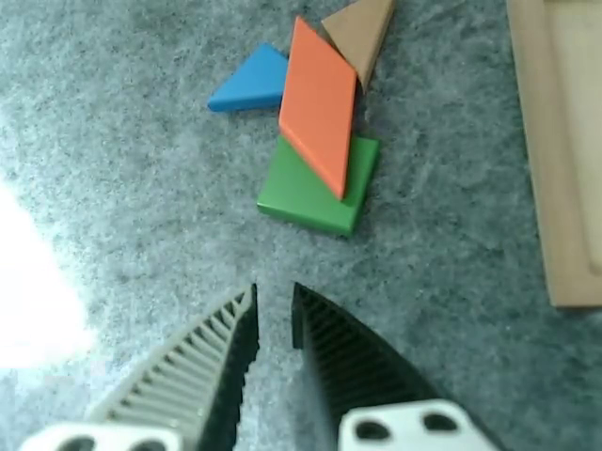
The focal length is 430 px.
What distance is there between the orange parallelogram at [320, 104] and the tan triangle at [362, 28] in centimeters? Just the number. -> 3
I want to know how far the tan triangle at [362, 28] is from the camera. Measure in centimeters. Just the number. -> 15
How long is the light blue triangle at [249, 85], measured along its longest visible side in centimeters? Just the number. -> 3
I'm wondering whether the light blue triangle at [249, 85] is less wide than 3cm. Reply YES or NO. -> YES.
